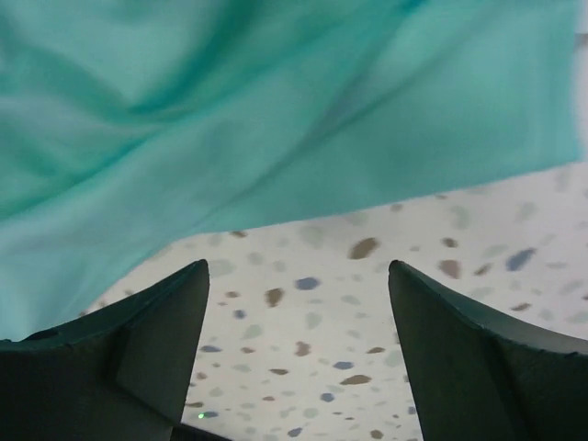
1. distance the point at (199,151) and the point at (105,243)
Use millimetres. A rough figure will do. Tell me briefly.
Best guess: 90 millimetres.
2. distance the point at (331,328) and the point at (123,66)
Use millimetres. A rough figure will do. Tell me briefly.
Best guess: 210 millimetres.
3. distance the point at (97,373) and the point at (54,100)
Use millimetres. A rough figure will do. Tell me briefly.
Best guess: 153 millimetres.
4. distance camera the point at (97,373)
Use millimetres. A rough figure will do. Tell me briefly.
I'd say 68 millimetres.
